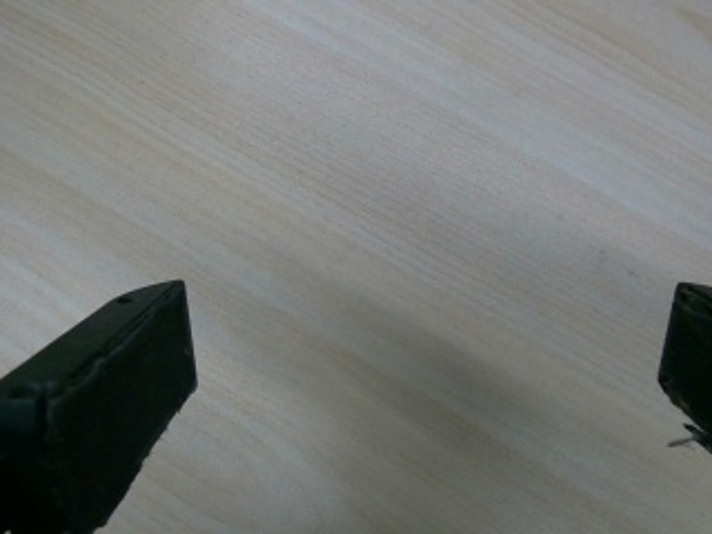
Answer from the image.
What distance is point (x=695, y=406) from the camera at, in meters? 0.077 m.
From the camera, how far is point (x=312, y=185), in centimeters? 15.2 cm.
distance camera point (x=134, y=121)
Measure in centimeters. 16.0 cm.
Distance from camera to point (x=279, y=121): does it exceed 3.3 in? Yes.
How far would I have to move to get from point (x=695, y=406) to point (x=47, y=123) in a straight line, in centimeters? 19.1 cm.
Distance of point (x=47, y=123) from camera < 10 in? Yes.
